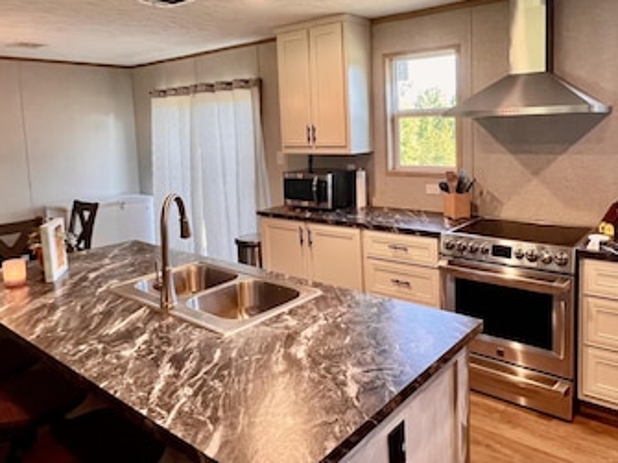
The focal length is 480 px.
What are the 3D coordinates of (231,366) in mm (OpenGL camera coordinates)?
(-203, -361, -1439)

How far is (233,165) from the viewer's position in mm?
4976

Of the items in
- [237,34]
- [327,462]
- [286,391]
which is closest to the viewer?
[327,462]

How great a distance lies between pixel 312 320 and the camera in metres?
1.71

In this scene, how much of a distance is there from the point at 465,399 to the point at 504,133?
6.79ft

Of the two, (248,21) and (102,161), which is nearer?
(248,21)

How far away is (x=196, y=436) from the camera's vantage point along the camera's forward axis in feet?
3.70

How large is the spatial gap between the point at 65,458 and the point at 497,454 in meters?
1.85

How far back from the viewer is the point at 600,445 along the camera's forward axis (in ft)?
7.79

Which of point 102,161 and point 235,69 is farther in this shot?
point 102,161

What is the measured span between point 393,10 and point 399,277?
196 centimetres

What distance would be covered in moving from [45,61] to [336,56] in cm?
370

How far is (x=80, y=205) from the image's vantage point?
4.94 m

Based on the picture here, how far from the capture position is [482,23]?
3.05 meters

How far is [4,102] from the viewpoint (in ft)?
17.4

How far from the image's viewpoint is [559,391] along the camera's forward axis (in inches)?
99.8

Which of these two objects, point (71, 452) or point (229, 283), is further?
point (229, 283)

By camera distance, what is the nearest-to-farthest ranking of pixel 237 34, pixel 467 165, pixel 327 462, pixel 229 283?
pixel 327 462
pixel 229 283
pixel 467 165
pixel 237 34

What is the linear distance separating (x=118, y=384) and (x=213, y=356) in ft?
0.81

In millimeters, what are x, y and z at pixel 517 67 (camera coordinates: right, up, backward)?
(1300, 1024, -2734)

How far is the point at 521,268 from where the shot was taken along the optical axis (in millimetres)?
2541

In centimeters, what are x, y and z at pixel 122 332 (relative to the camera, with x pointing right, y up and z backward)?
(-60, -32, -174)

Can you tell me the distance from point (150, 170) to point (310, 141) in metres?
3.12
